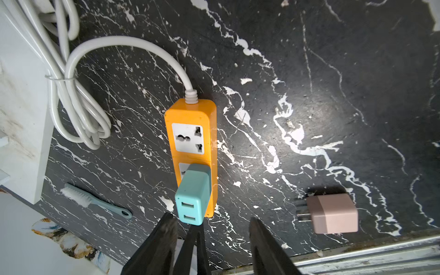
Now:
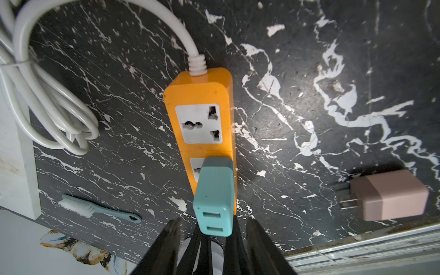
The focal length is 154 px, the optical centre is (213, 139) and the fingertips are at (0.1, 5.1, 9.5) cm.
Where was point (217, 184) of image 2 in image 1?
[194, 182]
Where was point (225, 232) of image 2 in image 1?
[196, 221]
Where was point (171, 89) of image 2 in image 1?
[170, 111]
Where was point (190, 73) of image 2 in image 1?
[186, 101]
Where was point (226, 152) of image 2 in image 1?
[206, 161]
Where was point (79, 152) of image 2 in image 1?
[94, 147]
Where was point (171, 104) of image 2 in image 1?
[169, 121]
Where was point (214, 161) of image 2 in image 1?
[196, 167]
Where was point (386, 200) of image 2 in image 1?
[328, 215]
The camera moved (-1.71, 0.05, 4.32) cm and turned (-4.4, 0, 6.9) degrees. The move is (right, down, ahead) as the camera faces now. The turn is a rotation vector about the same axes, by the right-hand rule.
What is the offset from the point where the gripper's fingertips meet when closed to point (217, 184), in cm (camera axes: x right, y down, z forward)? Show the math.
Same point in image 1: (194, 182)
Lens distortion: small
Corrected for the turn = (194, 182) rotated by (4.4, 0, -6.9) degrees = (199, 171)
Disparity in x = 199 − 217 = -18 px
Pixels from centre = 199 − 213 = -14 px
Depth = (focal length × move right − pixels from centre × move ahead) ÷ disparity = (154 × (-1.71) − (-14) × 4.32) ÷ (-18) = (-263.34 − (-60.48)) ÷ (-18) = -202.86 ÷ (-18) = 11.3 cm
Right of the camera ≈ 0.3 cm
Down from the camera ≈ 3.1 cm
Offset = (right, down, depth) − fingertips = (0.3, 3.1, 11.3) − (0.1, 5.1, 9.5) = (0.2, -2.0, 1.8) cm
Between the fingers? no
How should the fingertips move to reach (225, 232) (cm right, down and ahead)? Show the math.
Same point in image 1: (196, 221)
Lens distortion: small
Corrected for the turn = (196, 221) rotated by (4.4, 0, -6.9) degrees = (206, 208)
Disparity in y = 208 − 232 = -24 px
Pixels from centre = 208 − 139 = 69 px
Depth = (focal length × move down − pixels from centre × move ahead) ÷ disparity = (154 × 0.05 − 69 × 4.32) ÷ (-24) = (7.7 − 298.08) ÷ (-24) = -290.38 ÷ (-24) = 12.1 cm
Right of the camera ≈ 0.9 cm
Down from the camera ≈ 6.9 cm
Offset = (right, down, depth) − fingertips = (0.9, 6.9, 12.1) − (0.1, 5.1, 9.5) = (0.8, 1.8, 2.6) cm
Between the fingers? no
